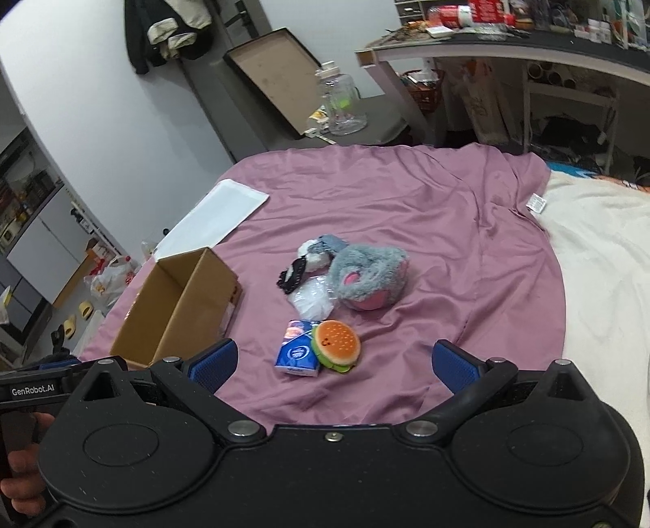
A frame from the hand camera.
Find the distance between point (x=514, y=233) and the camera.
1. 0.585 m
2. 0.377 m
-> 2.
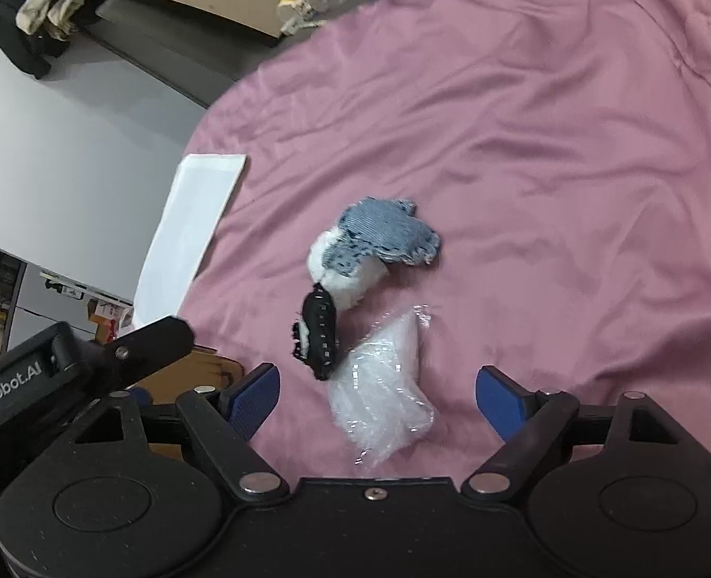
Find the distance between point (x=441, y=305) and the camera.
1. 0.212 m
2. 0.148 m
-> 1.
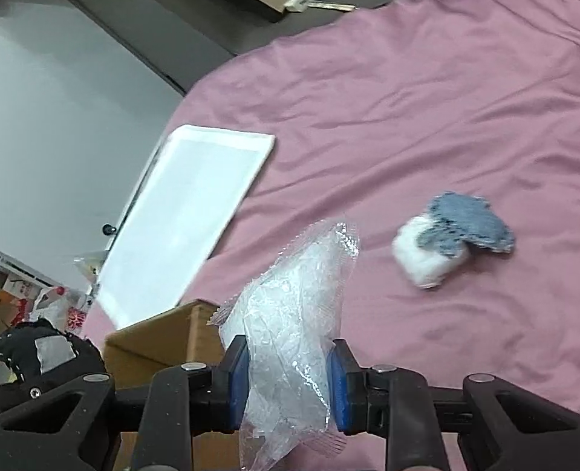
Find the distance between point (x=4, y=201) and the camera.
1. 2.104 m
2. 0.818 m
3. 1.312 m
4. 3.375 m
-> 3.
